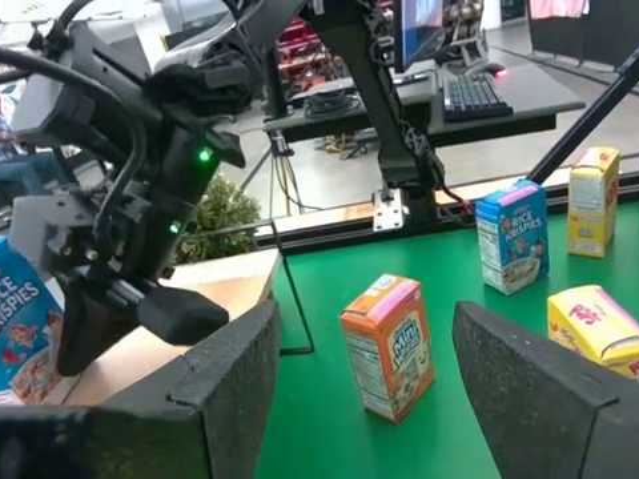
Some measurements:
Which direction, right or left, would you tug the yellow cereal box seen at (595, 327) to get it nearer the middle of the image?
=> Left
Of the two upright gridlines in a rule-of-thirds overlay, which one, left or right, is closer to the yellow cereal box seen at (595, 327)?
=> Right
